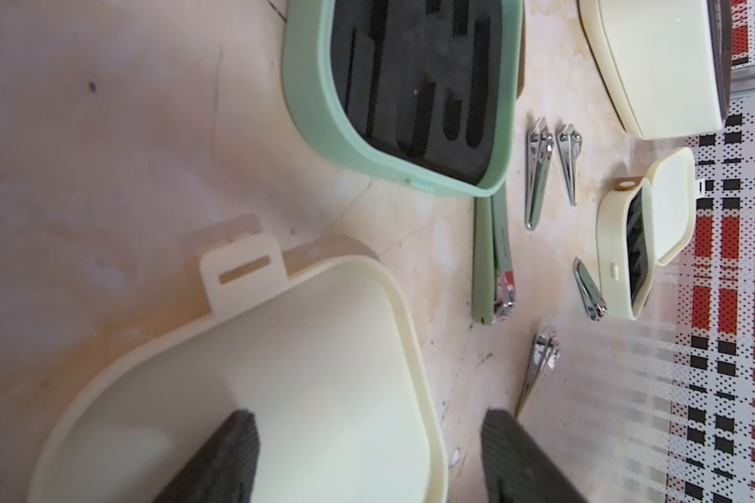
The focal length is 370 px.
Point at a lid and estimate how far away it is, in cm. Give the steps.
Pixel: (673, 187)
Endpoints: (671, 154), (681, 249)
Apparent size = √((681 - 671)² + (249 - 154)²) = 96 px
Physical size ≈ 11.0 cm
Depth = focal length · physical size / apparent size = 370 · 11.0 / 96 = 42.4 cm
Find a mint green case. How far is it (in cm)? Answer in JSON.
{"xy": [319, 116], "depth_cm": 10.3}
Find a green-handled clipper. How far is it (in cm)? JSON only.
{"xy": [492, 263], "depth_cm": 17.7}
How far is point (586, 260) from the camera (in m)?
0.299
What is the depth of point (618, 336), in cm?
36.8
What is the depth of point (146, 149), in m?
0.085
